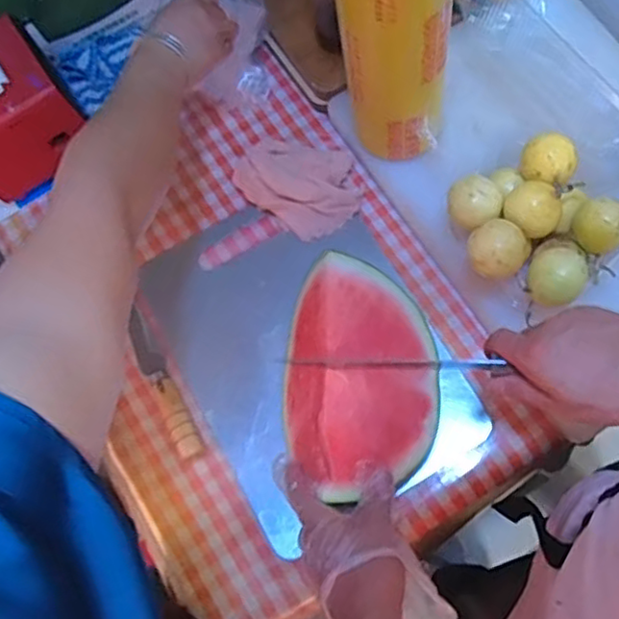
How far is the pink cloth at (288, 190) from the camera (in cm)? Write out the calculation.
Edge pixels: (239, 190), (361, 190)
Physical size ≈ 13.0 cm
Size in pixels = 361 - 239 = 122 px
Focal length ≈ 650 px
Depth = focal length · physical size / size in pixels = 650 · 13.0 / 122 = 69.3 cm
